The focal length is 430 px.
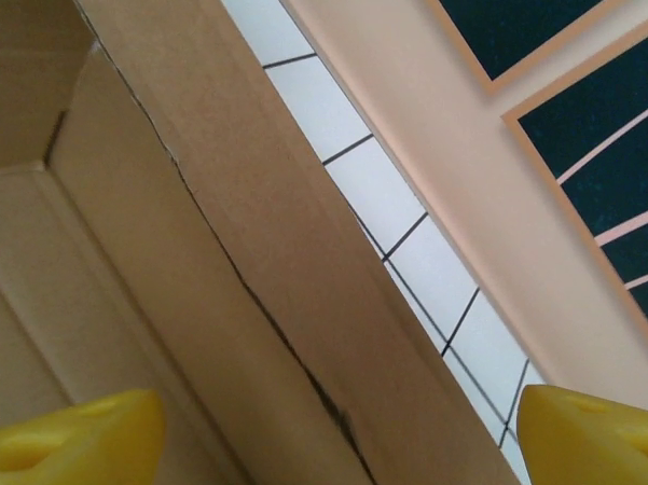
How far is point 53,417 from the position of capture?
7.6cm

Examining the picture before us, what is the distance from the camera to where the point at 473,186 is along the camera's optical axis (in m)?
0.451

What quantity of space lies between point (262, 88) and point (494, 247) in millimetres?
406

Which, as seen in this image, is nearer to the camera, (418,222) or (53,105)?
(53,105)

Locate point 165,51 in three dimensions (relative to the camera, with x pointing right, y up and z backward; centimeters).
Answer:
(-4.1, 5.0, -11.2)

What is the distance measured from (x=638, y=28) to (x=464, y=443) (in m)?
0.364

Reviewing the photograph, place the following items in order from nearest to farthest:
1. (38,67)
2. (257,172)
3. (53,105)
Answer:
(257,172)
(38,67)
(53,105)

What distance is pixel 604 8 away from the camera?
1.086ft

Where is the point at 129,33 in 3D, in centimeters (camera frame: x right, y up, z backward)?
(-4.9, 5.3, -10.9)

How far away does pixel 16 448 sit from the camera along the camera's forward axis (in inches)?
2.79

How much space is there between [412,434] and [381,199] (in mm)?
310

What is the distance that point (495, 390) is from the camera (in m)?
0.406

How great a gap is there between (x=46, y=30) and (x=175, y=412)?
181 millimetres

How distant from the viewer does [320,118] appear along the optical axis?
40.2 centimetres

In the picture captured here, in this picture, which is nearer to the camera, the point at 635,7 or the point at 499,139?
the point at 635,7

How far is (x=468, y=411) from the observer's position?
0.122 metres

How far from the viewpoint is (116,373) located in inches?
8.49

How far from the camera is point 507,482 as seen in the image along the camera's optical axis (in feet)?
0.399

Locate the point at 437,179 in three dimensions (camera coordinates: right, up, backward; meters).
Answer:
(0.125, 0.069, -0.468)

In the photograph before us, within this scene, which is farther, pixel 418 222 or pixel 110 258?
pixel 418 222

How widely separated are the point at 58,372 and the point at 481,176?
0.399 meters

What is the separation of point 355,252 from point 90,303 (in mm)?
167

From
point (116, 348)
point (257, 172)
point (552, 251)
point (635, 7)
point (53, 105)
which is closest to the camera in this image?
point (257, 172)
